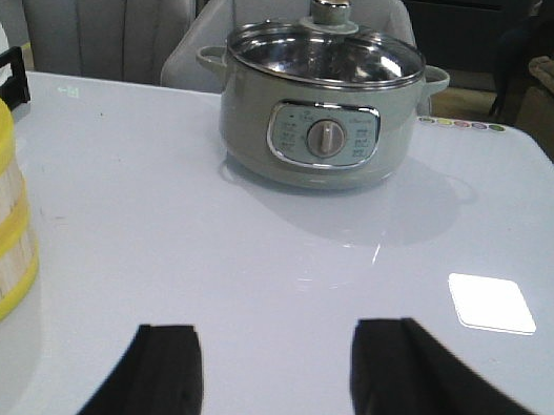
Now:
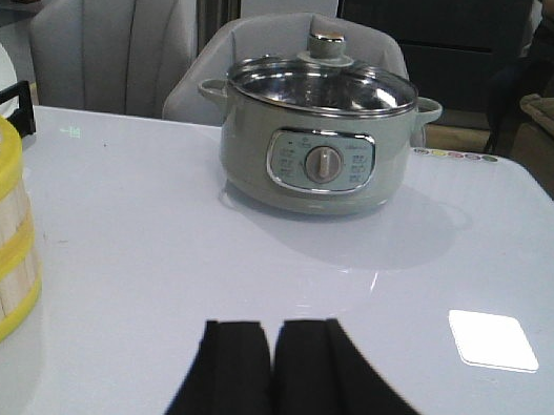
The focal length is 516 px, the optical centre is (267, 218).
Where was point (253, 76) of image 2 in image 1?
[254, 42]
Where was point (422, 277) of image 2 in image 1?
[424, 254]
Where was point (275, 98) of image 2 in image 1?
[276, 68]
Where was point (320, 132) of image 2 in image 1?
[322, 105]
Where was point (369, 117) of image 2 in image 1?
[374, 89]
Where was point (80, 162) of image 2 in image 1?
[76, 132]
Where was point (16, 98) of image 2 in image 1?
[8, 65]
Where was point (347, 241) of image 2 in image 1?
[349, 216]
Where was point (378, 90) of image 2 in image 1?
[384, 59]
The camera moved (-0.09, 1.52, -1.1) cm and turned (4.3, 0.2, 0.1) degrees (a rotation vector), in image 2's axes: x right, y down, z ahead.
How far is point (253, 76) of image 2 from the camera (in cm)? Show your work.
Match in image 1: (254, 42)
Lens distortion: small
Corrected for the turn = (254, 42) rotated by (-4.3, -0.2, -0.1) degrees = (252, 84)
Shift in y = 84 - 76 = 8 px, too small to triangulate
Depth by eye ≈ 63.9 cm
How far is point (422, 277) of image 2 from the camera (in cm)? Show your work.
Match in image 1: (424, 254)
Lens distortion: small
Corrected for the turn = (424, 254) rotated by (-4.3, -0.2, -0.1) degrees = (423, 293)
Shift in y = 293 - 277 = 16 px
Pixels from centre = 293 - 218 = 75 px
Depth = (focal length * move down - pixels from centre * move ahead) / shift = (516 * 1.52 - 75 * (-1.1)) / 16 = (784.32 - (-82.5)) / 16 = 866.82 / 16 = 54.2 cm
